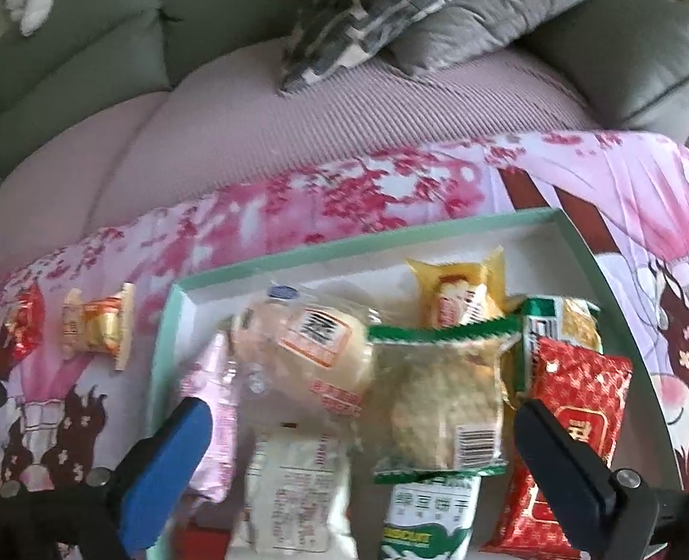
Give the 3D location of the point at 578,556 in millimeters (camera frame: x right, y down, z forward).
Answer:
(121, 143, 118)

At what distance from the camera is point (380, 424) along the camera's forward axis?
0.16 m

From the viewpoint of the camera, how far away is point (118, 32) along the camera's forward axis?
2.179ft

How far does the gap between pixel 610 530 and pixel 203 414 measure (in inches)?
4.36

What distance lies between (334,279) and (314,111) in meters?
0.25

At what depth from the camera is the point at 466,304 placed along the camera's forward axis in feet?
0.57

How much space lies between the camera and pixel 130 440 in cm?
21.7

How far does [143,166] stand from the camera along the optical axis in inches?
17.50

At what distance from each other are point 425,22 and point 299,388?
447mm

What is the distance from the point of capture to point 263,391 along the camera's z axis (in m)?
0.18

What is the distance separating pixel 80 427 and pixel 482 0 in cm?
63.4

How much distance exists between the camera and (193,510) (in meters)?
0.17

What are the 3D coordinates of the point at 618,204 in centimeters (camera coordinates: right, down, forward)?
(24.1, -7.0, 25.2)

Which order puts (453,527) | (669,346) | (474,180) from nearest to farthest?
1. (453,527)
2. (669,346)
3. (474,180)

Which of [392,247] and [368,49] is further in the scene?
[368,49]

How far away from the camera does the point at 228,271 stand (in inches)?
10.01

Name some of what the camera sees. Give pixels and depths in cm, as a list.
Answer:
- green-rimmed tray [353,247]: 24.8 cm
- green-edged biscuit pack [441,403]: 14.4 cm
- red pack [587,379]: 15.1 cm

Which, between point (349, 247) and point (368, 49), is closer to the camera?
point (349, 247)
